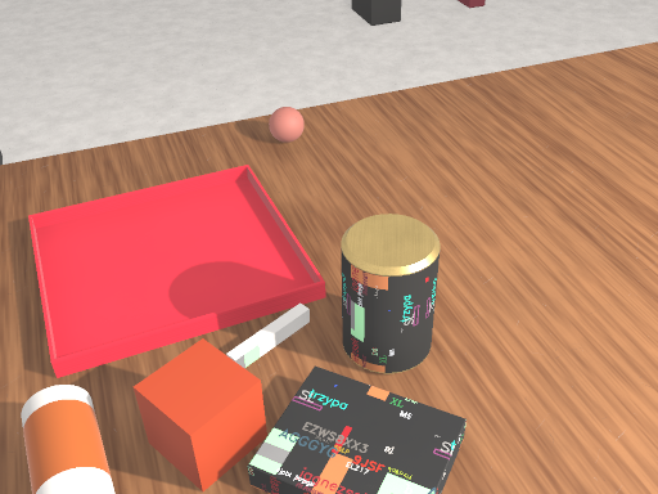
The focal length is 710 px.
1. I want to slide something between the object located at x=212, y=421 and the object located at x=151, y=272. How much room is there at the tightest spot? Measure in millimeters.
roughly 68 millimeters
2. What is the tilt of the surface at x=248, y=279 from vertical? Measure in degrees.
roughly 90 degrees
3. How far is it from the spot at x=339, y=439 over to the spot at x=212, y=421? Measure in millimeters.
roughly 90 millimeters
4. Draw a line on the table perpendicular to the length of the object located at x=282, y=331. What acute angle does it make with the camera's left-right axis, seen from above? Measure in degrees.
roughly 45 degrees
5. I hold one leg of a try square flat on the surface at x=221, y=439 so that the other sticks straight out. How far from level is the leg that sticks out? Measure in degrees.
roughly 0 degrees
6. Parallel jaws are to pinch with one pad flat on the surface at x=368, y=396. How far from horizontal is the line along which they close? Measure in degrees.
roughly 90 degrees
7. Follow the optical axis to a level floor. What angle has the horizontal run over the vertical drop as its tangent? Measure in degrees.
roughly 52 degrees
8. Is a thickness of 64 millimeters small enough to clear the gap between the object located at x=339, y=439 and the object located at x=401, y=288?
no
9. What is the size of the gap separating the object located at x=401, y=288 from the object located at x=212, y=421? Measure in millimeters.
roughly 95 millimeters
